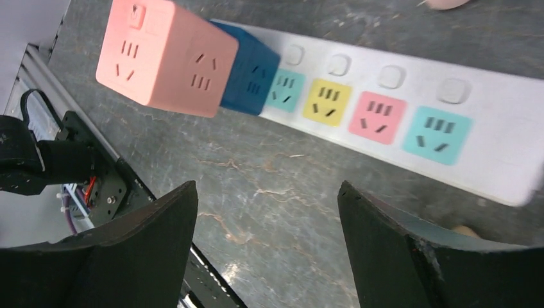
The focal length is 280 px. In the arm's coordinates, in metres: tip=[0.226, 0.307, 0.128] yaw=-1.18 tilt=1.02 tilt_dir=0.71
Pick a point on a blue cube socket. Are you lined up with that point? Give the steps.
Blue cube socket: pixel (255, 64)
Where the gripper would land if it went straight down: (329, 178)
Error right in the picture ≈ -0.038 m
Error up in the picture ≈ 0.091 m
Picture right, in the arm's axes = (cos(yaw), sin(yaw)) = (cos(-1.18), sin(-1.18)) = (0.381, -0.925)
Picture up, in the arm's axes = (-sin(yaw), cos(yaw)) = (0.925, 0.381)
Move = error right × picture right + error up × picture up = -0.038 × (0.381, -0.925) + 0.091 × (0.925, 0.381) = (0.070, 0.070) m
New position = tip + move = (0.226, 0.307) + (0.070, 0.070) = (0.296, 0.377) m
Distance to move = √(0.070² + 0.070²) = 0.099 m
Lined up (within 0.02 m)? 0.099 ≥ 0.02, so no
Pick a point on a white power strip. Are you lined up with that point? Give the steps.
White power strip: pixel (441, 118)
Where the gripper would land if it went straight down: (329, 178)
Error right in the picture ≈ 0.088 m
Error up in the picture ≈ 0.044 m
Picture right, in the arm's axes = (cos(yaw), sin(yaw)) = (cos(-1.18), sin(-1.18)) = (0.381, -0.925)
Picture up, in the arm's axes = (-sin(yaw), cos(yaw)) = (0.925, 0.381)
Move = error right × picture right + error up × picture up = 0.088 × (0.381, -0.925) + 0.044 × (0.925, 0.381) = (0.074, -0.065) m
New position = tip + move = (0.226, 0.307) + (0.074, -0.065) = (0.300, 0.242) m
Distance to move = √(0.074² + (-0.065)²) = 0.098 m
Lined up (within 0.02 m)? 0.098 ≥ 0.02, so no
